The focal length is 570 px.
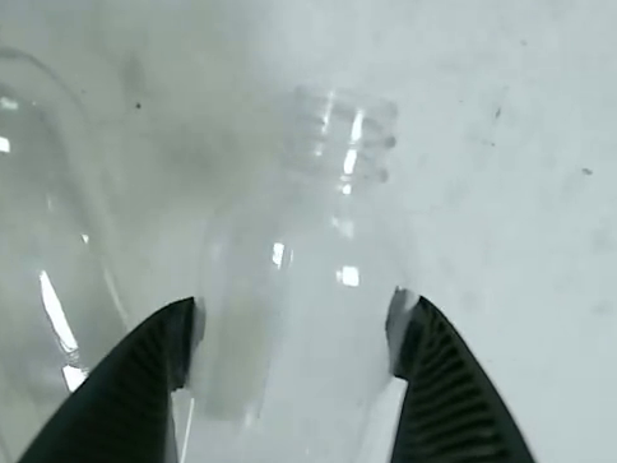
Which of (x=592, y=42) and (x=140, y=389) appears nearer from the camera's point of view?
(x=140, y=389)

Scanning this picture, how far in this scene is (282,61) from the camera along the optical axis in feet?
0.47

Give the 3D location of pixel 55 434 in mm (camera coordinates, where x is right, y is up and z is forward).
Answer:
(-38, -31, 86)

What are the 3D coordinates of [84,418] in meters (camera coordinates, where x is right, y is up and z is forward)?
(-0.036, -0.030, 0.091)

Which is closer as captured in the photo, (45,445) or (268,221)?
(45,445)

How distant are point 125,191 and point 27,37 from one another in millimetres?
40

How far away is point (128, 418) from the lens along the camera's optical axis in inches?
3.66

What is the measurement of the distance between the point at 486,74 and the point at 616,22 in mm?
37

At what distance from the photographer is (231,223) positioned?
0.15 metres

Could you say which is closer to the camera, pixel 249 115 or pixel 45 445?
pixel 45 445

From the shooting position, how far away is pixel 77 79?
13.5cm

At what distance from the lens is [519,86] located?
15.4 cm

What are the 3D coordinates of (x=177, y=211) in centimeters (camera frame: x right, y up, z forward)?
(-3.3, 0.5, 14.7)

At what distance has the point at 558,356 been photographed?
0.18 m

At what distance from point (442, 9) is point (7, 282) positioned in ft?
0.42

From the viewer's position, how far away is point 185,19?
135 millimetres

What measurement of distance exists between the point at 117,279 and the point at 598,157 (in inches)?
5.40

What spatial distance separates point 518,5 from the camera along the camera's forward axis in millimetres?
148

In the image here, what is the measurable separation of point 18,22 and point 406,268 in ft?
0.37

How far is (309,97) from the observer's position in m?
0.14

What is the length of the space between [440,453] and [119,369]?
0.191 feet
